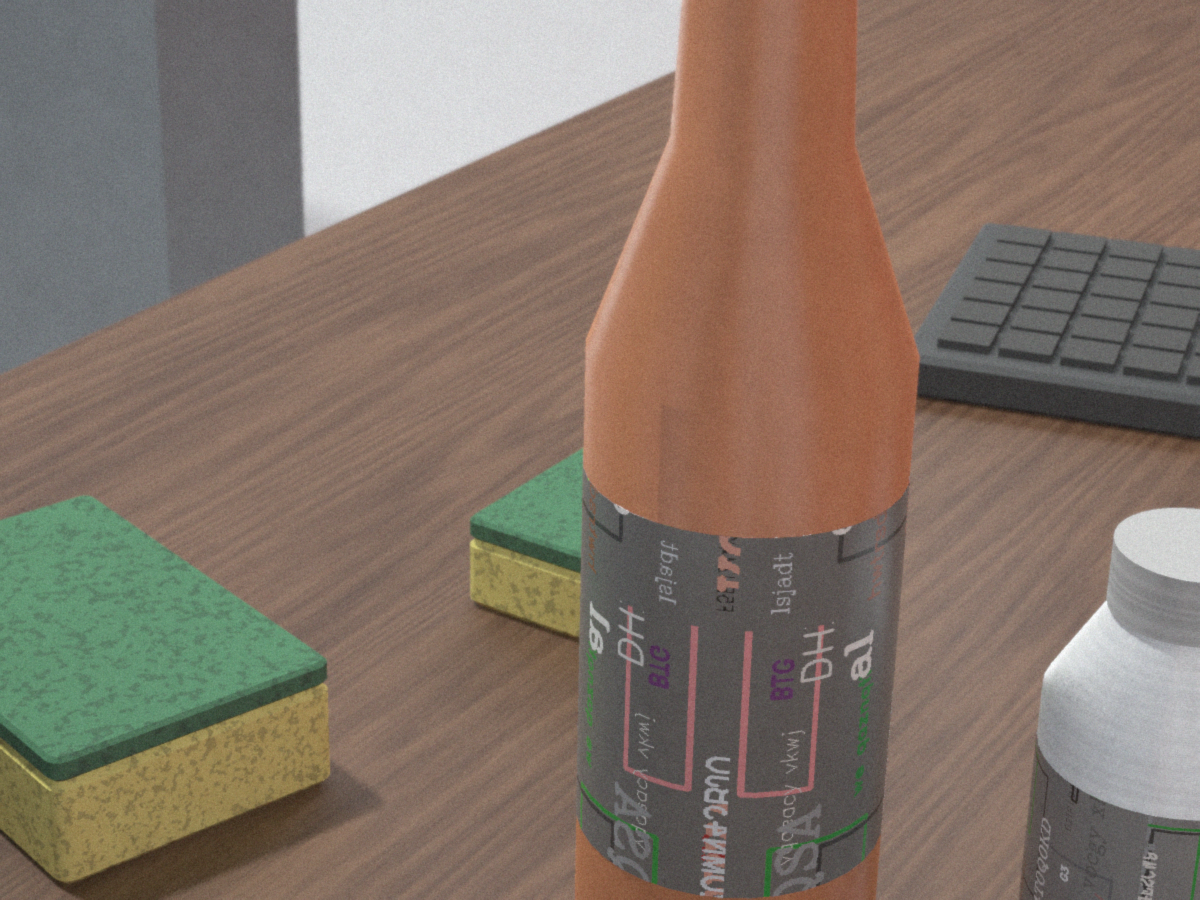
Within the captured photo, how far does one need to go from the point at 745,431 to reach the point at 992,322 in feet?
1.239

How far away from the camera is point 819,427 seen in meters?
0.429

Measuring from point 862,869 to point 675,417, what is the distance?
4.17 inches

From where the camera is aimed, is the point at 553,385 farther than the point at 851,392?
Yes

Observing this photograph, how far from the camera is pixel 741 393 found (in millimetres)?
426

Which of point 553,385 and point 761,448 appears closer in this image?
point 761,448

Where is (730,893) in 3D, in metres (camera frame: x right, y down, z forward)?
(0.024, 0.082, 0.468)

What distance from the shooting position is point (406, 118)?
3.694 meters

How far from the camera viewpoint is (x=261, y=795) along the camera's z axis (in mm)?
561

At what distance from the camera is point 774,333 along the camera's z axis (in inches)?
16.75

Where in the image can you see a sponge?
[138, 694]

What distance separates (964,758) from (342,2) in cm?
380.6

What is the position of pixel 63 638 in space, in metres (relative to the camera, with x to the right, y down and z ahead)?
(-0.120, 0.042, 0.567)

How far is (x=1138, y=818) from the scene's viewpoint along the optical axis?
1.495 ft

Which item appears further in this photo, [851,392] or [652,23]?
[652,23]

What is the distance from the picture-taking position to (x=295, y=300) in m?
0.841

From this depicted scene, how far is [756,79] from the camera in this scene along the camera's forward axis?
0.417 meters

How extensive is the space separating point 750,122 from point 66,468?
354 millimetres
